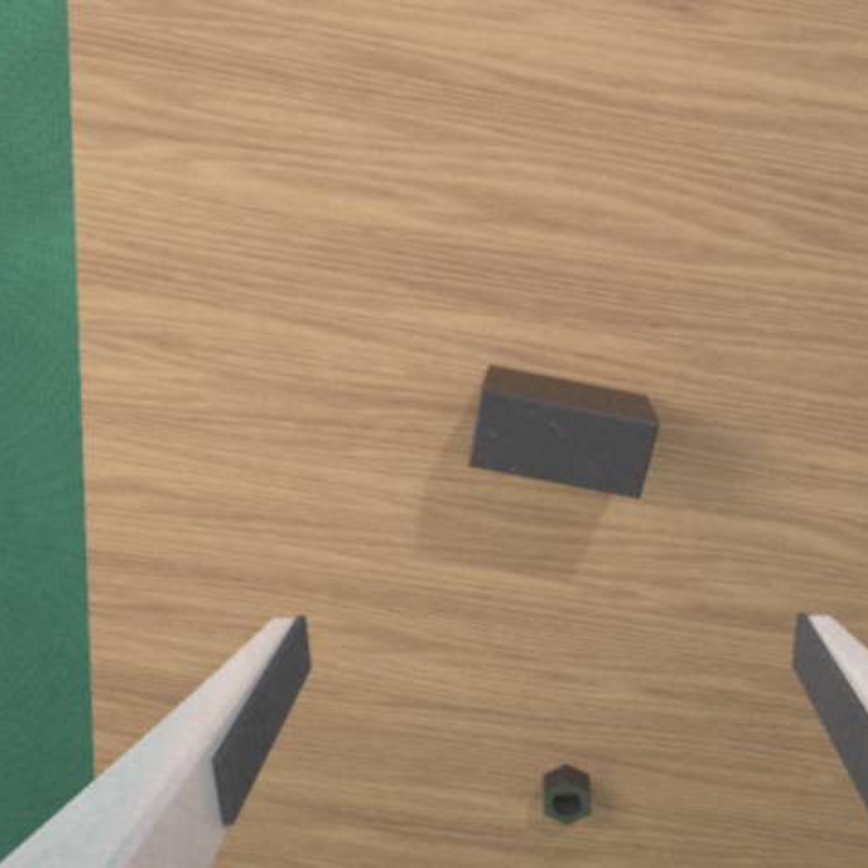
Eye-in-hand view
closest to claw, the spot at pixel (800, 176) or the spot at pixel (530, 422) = the spot at pixel (530, 422)
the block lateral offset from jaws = 0.9 cm right
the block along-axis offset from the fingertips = 26.5 cm
